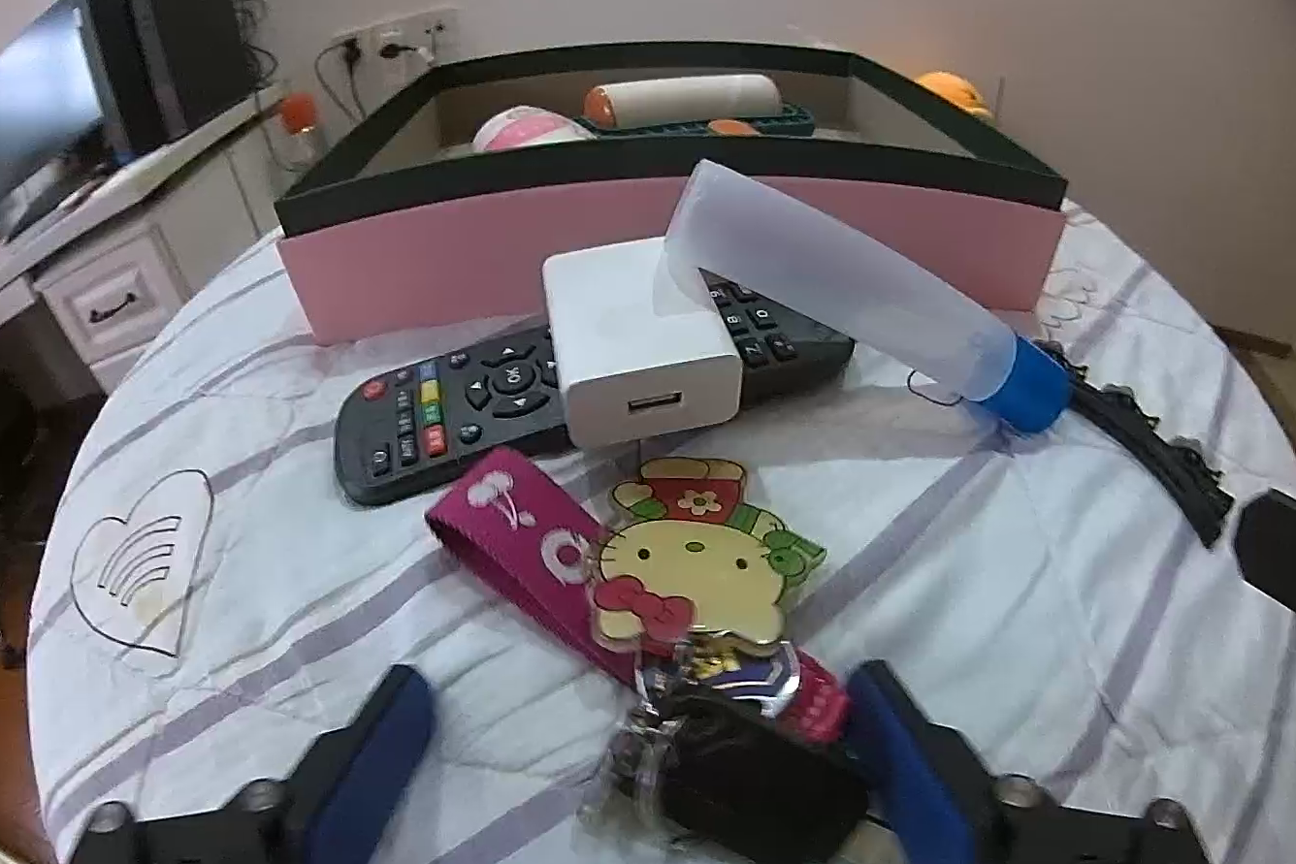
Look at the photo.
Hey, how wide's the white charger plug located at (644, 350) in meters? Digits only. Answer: 0.04
